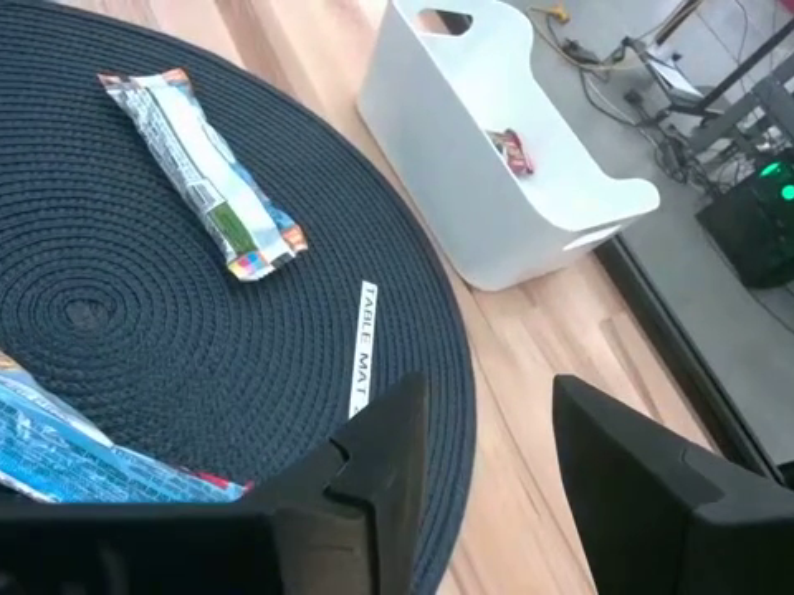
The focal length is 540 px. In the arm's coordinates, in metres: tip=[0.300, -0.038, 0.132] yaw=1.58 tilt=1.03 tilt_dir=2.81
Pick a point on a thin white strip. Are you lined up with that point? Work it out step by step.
Thin white strip: at (361, 346)
Going straight down, the gripper lands at: (282, 524)
Offset right in the image ≈ 0.027 m
Offset up in the image ≈ 0.093 m
Image right, in the arm's axes = (cos(yaw), sin(yaw)) = (cos(1.58), sin(1.58)) = (-0.009, 1.000)
Image up, in the arm's axes = (-sin(yaw), cos(yaw)) = (-1.000, -0.009)
Move = offset right × image right + offset up × image up = 0.027 × (-0.009, 1.000) + 0.093 × (-1.000, -0.009) = (-0.093, 0.026) m
New position = tip + move = (0.300, -0.038) + (-0.093, 0.026) = (0.207, -0.012) m
Length of the move = √((-0.093)² + 0.026²) = 0.097 m
Lined up (within 0.02 m)? 0.097 ≥ 0.02, so no
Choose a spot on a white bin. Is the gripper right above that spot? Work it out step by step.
White bin: at (488, 149)
Going straight down, the gripper lands at: (282, 524)
Offset right in the image ≈ 0.062 m
Offset up in the image ≈ 0.190 m
Image right, in the arm's axes = (cos(yaw), sin(yaw)) = (cos(1.58), sin(1.58)) = (-0.009, 1.000)
Image up, in the arm's axes = (-sin(yaw), cos(yaw)) = (-1.000, -0.009)
Move = offset right × image right + offset up × image up = 0.062 × (-0.009, 1.000) + 0.190 × (-1.000, -0.009) = (-0.191, 0.060) m
New position = tip + move = (0.300, -0.038) + (-0.191, 0.060) = (0.109, 0.022) m
Length of the move = √((-0.191)² + 0.060²) = 0.200 m
Lined up (within 0.02 m)? 0.200 ≥ 0.02, so no
